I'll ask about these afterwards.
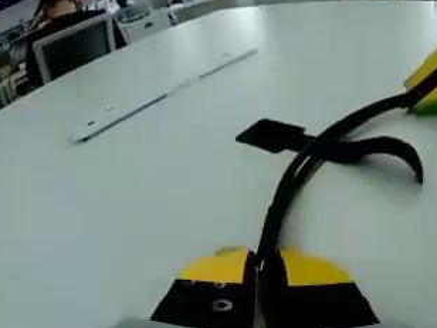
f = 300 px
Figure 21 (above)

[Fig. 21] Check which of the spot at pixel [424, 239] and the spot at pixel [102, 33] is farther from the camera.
The spot at pixel [102, 33]
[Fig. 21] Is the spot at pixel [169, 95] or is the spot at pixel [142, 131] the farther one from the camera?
The spot at pixel [169, 95]
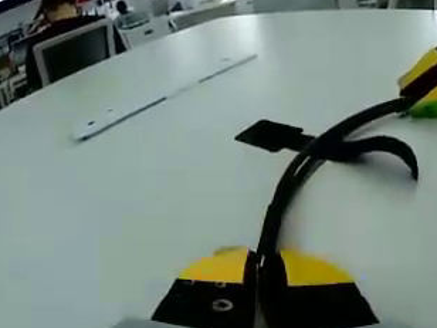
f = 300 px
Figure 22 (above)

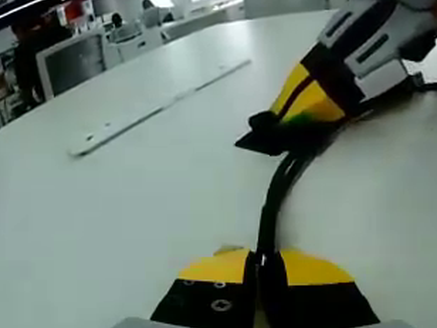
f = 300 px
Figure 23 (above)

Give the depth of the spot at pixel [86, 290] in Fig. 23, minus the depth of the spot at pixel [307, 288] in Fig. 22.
66 mm
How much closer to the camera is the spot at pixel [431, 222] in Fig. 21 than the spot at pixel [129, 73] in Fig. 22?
440 mm
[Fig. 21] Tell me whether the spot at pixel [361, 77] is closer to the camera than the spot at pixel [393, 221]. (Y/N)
N
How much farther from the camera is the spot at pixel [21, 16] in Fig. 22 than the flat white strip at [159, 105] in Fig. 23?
4795 mm
